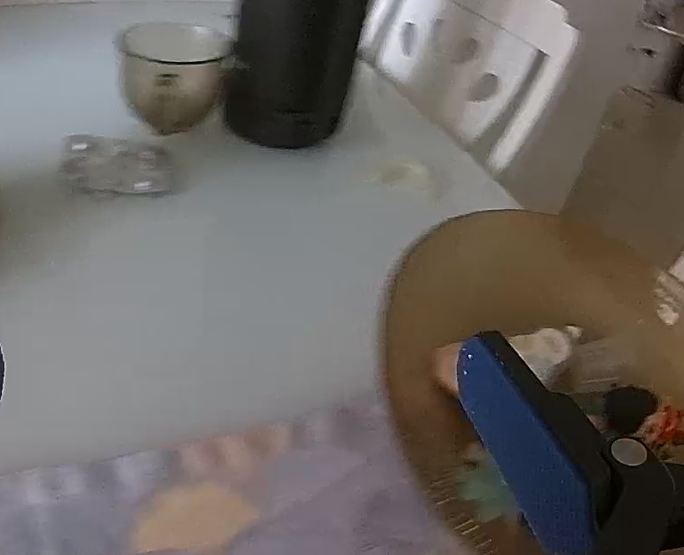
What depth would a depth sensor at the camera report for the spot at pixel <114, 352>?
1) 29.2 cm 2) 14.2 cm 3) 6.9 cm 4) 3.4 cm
1
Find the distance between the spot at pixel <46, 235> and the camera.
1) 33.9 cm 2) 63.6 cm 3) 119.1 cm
1
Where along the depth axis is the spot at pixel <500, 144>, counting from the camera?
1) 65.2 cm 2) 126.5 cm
1
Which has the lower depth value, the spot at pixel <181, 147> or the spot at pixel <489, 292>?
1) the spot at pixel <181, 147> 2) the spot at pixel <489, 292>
2
